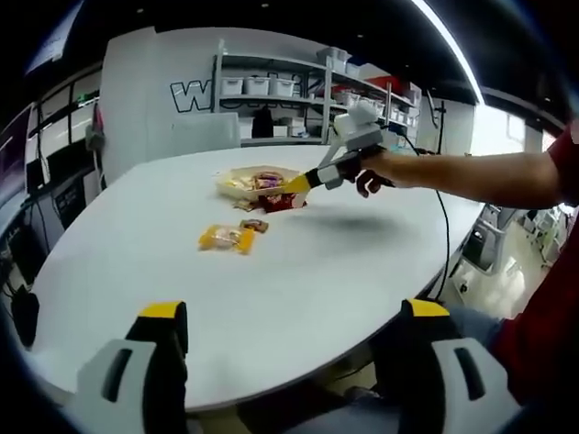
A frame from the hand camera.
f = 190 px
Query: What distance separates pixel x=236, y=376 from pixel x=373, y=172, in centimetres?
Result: 35.3
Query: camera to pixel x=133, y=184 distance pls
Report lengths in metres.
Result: 0.516
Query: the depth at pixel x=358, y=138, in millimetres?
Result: 265
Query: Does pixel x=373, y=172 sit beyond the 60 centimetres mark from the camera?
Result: No.
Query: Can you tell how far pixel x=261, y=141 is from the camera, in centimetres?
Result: 232.8
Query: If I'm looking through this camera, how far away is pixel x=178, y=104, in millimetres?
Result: 1921
